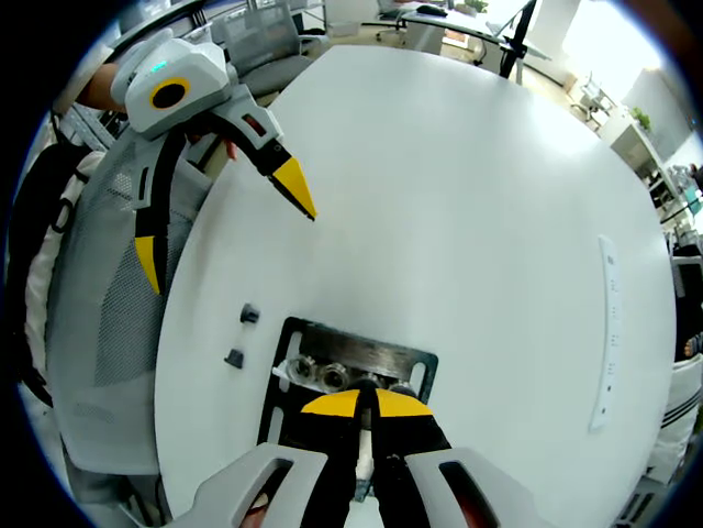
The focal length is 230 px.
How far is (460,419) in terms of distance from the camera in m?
0.177

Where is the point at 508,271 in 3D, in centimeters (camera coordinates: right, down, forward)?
(15.3, -1.1, 21.1)

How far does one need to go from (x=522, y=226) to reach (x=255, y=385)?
0.335m

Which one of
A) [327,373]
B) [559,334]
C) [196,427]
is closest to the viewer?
[327,373]

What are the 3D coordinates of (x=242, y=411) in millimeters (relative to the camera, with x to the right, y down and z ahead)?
(-117, 127, 179)

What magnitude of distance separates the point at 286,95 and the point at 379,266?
13.87 inches

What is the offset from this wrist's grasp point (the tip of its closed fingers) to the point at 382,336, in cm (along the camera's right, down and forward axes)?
(1.4, -1.4, 7.2)

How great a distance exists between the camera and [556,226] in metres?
0.226

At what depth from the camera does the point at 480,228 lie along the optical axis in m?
0.223

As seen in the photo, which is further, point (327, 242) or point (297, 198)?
point (327, 242)

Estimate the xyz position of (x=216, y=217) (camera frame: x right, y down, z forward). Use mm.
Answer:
(-173, -76, 231)

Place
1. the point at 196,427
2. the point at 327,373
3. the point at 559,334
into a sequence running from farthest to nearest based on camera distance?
the point at 559,334 > the point at 196,427 > the point at 327,373

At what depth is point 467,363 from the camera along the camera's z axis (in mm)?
190

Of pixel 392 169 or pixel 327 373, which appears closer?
pixel 327 373

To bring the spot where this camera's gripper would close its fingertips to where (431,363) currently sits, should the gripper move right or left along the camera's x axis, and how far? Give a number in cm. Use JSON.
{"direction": "right", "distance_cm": 5.5}

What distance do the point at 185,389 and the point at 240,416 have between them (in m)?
0.078

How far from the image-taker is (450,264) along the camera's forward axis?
21.3cm

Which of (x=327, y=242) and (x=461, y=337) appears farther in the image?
(x=327, y=242)

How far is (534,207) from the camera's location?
23.2 cm

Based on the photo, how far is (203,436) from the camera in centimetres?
16.9

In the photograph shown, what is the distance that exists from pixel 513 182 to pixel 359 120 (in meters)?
0.224

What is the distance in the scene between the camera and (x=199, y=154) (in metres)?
1.068

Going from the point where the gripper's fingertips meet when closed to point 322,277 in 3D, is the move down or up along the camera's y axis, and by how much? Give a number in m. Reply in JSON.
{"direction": "up", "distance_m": 0.065}

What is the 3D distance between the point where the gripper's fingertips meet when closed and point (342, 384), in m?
0.024

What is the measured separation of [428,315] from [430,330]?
1.4cm

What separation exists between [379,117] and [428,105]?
94 mm

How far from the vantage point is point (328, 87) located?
0.295 m
